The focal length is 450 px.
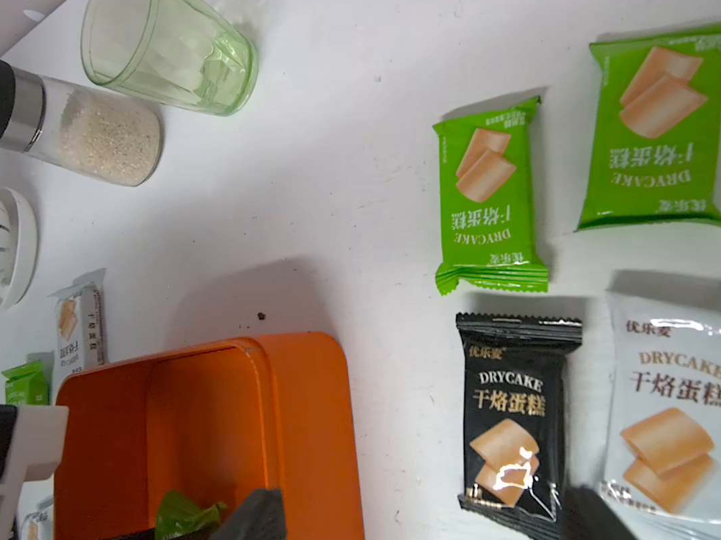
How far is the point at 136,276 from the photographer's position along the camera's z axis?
38.0 cm

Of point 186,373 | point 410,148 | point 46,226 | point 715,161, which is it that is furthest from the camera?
point 46,226

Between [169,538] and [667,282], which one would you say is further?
[169,538]

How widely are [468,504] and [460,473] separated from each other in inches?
0.61

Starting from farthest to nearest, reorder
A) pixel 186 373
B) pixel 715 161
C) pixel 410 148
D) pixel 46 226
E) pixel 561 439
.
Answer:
pixel 46 226, pixel 186 373, pixel 410 148, pixel 561 439, pixel 715 161

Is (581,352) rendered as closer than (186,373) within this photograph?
Yes

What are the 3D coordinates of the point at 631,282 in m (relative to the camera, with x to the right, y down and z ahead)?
(0.112, 0.005, 0.174)

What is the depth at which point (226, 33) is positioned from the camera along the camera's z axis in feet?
0.96

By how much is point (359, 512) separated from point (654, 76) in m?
0.23

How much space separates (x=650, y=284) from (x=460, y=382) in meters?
0.09

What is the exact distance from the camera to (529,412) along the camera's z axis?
180 mm

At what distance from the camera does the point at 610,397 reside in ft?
0.58

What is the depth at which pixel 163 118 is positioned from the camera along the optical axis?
0.38 m

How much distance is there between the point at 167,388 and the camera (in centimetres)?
34.1

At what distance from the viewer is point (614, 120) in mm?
168

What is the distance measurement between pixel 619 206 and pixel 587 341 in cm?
5.4

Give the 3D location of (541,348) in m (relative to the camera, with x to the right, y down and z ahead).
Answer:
(0.076, 0.030, 0.180)

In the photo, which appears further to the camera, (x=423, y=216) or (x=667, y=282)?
(x=423, y=216)

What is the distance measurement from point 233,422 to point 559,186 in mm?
233

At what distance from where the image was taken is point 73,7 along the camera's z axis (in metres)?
0.48

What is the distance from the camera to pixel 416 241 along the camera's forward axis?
23.5 cm

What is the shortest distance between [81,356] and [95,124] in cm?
16.9

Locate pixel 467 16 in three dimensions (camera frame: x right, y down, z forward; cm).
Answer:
(5.7, -12.3, 22.6)
